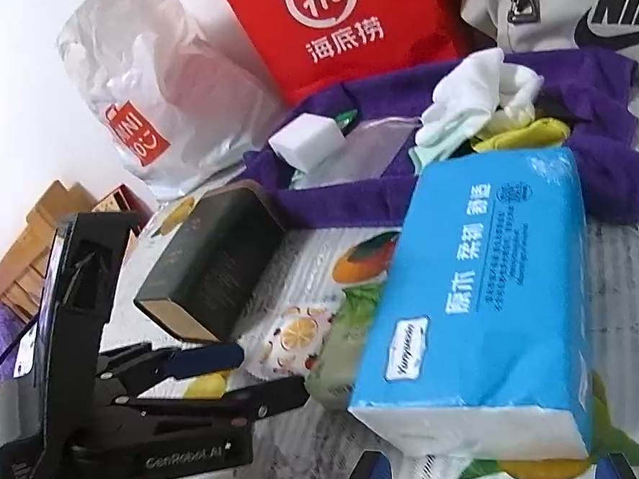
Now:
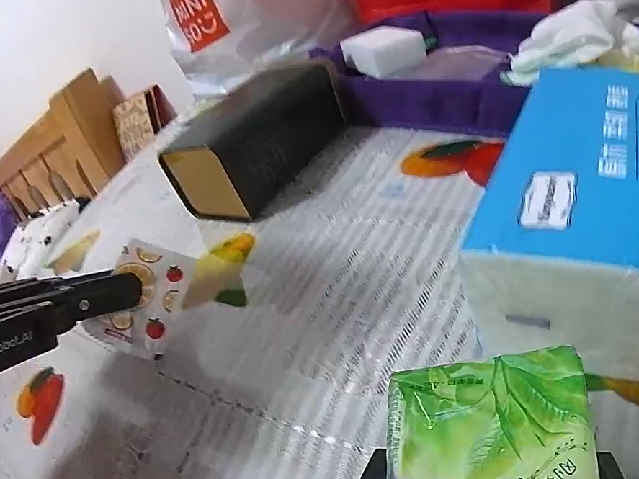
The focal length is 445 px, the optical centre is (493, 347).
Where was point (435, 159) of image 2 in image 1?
[359, 261]
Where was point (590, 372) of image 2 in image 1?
[486, 459]
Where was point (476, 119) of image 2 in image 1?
[388, 212]
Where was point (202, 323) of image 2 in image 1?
hidden
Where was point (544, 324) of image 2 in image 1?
[431, 438]
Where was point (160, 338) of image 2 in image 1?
hidden
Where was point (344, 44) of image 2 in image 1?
[272, 142]
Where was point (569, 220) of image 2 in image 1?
[421, 369]
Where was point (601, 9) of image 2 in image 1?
[486, 65]
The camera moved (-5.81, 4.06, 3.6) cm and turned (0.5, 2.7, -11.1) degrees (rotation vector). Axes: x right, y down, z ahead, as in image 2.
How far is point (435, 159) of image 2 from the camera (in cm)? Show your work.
Match in image 1: (359, 261)
Lens distortion: too large to triangulate
Depth by eye ≈ 25.7 cm
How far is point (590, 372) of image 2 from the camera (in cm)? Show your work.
Match in image 1: (486, 459)
Lens distortion: small
With the camera's turn undone = (486, 459) rotated by (-0.5, -2.7, 11.1) degrees = (443, 458)
Disparity in x = 443 − 590 = -147 px
Pixels from centre = 443 − 493 = -50 px
Depth = (focal length × move right − pixels from centre × move ahead) / disparity = (445 × (-5.81) − (-50) × 3.6) / (-147) = (-2585.45 − (-180)) / (-147) = -2405.45 / (-147) = 16.4 cm
